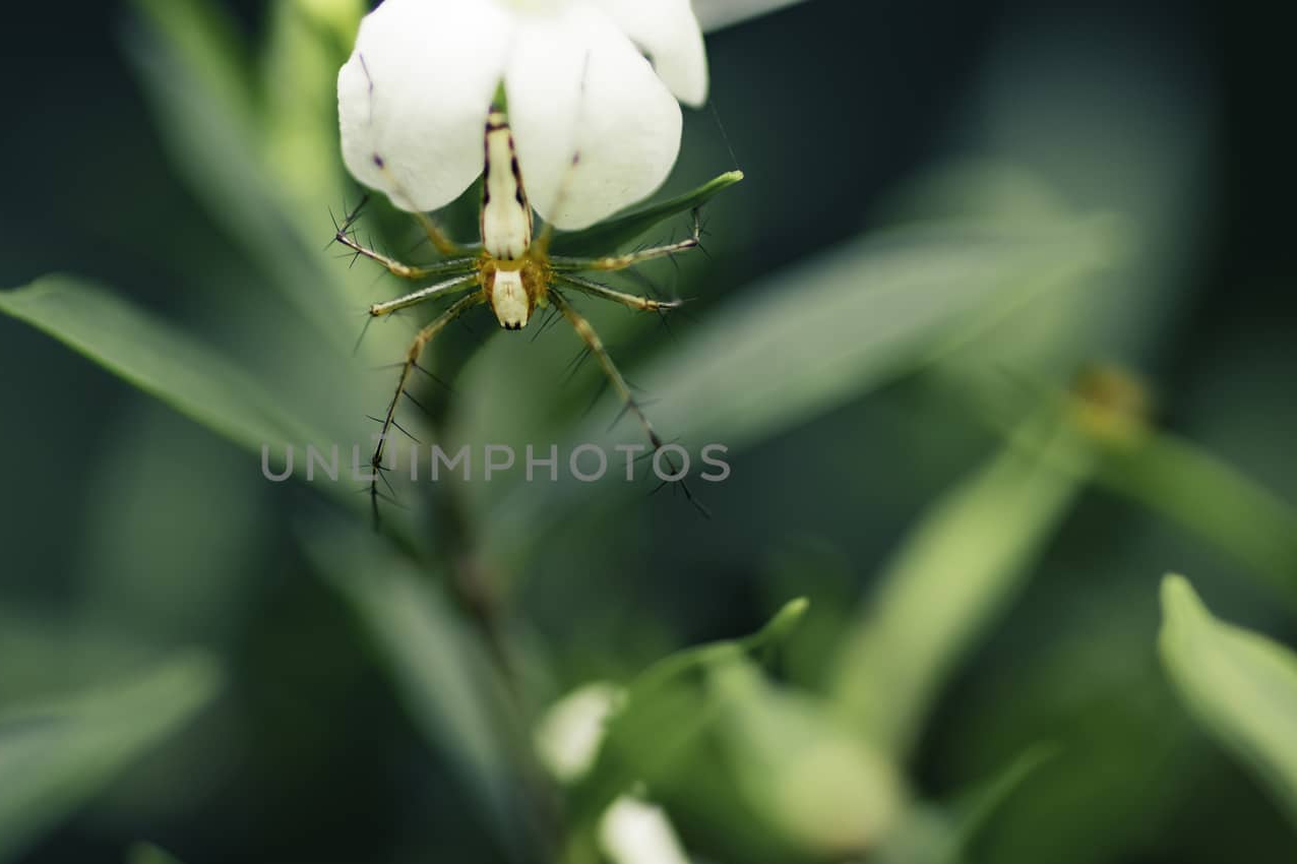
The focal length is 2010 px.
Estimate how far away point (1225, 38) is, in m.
0.17
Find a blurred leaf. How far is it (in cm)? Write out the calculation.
Position in the image: (821, 344)
Endpoints: (489, 519), (1099, 227)
Size in the image = √((1099 - 489)² + (519 - 227)²) = 676 px
True size ≈ 4.2 cm
Distance = focal length · true size / size in the image = 2010 · 4.2 / 676 = 12.5 cm
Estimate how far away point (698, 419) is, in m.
0.12
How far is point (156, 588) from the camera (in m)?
0.16
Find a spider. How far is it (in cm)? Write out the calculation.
Position in the image: (507, 279)
Endpoints: (370, 308), (699, 246)
Size in the image = √((699 - 370)² + (308 - 246)²) = 335 px
True size ≈ 1.7 cm
Distance = focal length · true size / size in the image = 2010 · 1.7 / 335 = 10.2 cm
